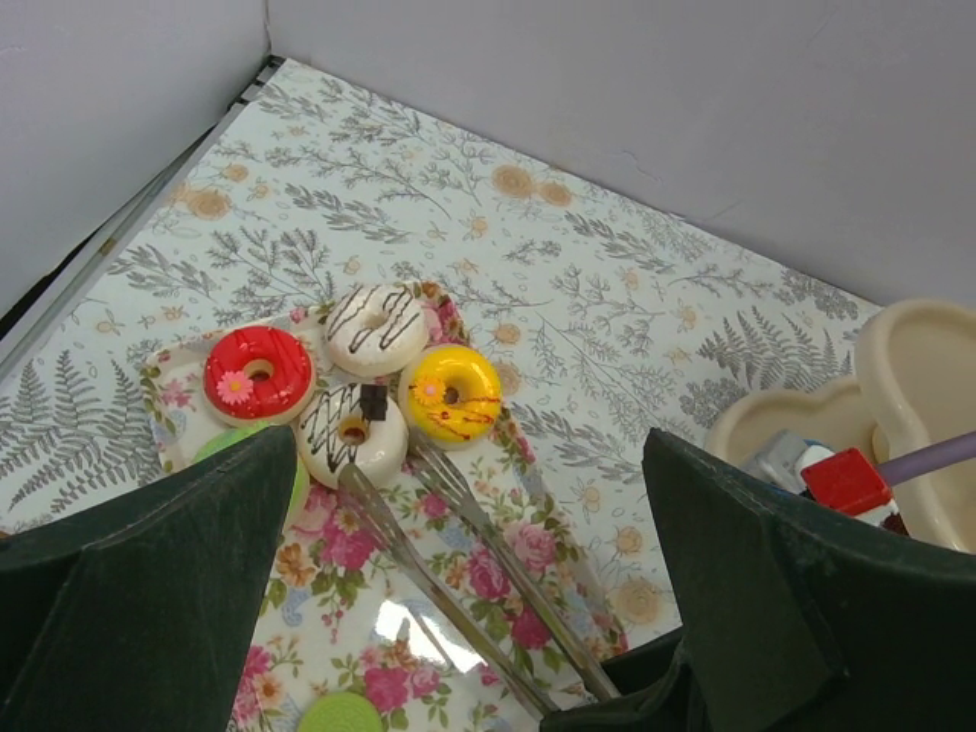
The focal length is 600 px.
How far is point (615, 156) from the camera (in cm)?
53.2
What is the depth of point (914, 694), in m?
0.062
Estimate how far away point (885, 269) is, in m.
0.545
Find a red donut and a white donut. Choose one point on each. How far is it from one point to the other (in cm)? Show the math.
Red donut: at (260, 372), depth ≈ 36.9 cm
White donut: at (374, 327), depth ≈ 39.9 cm
Offset across the image ≈ 7.2 cm
Depth offset = 39.9 - 36.9 = 3.0 cm
Distance = sqrt(offset across the image^2 + depth offset^2) = sqrt(7.2^2 + 3.0^2) = 7.8 cm
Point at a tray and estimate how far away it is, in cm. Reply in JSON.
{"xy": [343, 626], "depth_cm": 33.8}
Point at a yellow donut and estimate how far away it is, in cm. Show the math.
Location: (452, 388)
Edges: (412, 365), (493, 423)
Apparent size = sqrt((493 - 412)^2 + (423 - 365)^2) = 100 px
Actual size ≈ 6.5 cm
Distance from the camera = focal length * actual size / apparent size = 600 * 6.5 / 100 = 39.0 cm
